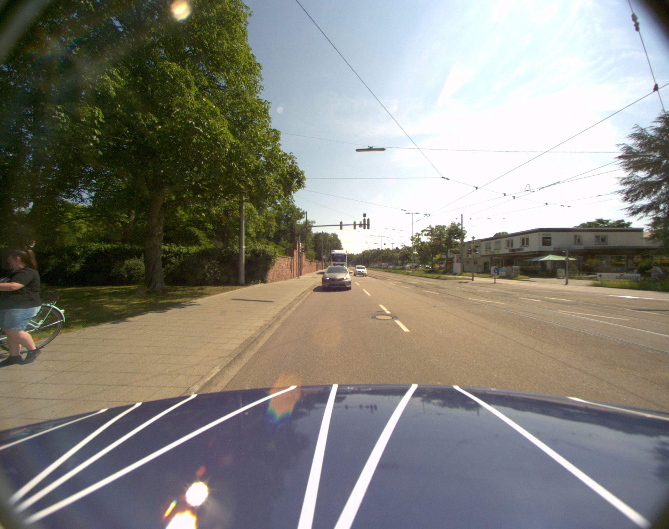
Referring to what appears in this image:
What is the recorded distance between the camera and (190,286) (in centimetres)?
1301

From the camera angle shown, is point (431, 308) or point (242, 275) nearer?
point (431, 308)

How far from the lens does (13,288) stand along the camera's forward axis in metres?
9.87

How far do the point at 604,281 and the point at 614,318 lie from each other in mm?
19079

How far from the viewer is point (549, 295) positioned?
13200 mm

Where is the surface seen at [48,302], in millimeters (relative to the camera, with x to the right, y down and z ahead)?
(-10342, 1281, 8454)

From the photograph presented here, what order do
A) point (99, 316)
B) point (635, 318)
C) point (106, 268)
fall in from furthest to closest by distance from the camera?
point (106, 268)
point (635, 318)
point (99, 316)

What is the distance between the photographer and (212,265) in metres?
13.8

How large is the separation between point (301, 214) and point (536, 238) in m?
57.2

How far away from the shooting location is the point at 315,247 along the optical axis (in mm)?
77159

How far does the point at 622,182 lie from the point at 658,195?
8.81m

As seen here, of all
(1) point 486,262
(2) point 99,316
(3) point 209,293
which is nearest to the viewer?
(2) point 99,316

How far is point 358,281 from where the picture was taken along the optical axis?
2277 centimetres

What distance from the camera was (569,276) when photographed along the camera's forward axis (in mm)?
26346

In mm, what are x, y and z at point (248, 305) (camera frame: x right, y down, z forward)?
(-3244, 1414, 8696)

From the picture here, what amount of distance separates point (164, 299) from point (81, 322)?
3.49 metres

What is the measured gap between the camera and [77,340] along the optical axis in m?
4.60

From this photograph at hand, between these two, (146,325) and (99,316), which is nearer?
(146,325)

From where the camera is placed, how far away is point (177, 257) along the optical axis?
14.5 meters

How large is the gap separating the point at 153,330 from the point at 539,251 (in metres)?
44.0

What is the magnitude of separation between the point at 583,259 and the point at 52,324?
46580 mm

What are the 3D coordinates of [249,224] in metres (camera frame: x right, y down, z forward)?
(-6.12, -3.05, 16.71)

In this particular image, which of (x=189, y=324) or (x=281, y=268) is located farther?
(x=281, y=268)
